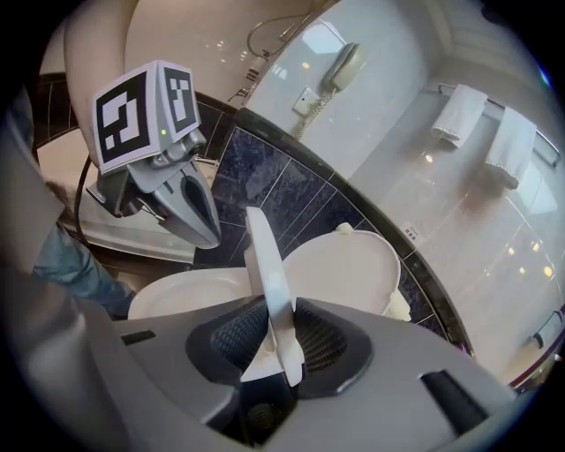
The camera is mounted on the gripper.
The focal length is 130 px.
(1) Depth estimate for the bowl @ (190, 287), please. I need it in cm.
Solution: Around 39.2 centimeters
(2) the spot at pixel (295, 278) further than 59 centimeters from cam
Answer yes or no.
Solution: No
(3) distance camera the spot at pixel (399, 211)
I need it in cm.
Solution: Around 42.5 centimeters
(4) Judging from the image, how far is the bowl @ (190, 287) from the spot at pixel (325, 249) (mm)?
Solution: Around 488 millimeters
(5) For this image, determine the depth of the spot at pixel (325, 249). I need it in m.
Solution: Around 0.433 meters
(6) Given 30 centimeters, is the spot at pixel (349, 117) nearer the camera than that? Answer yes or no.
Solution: No
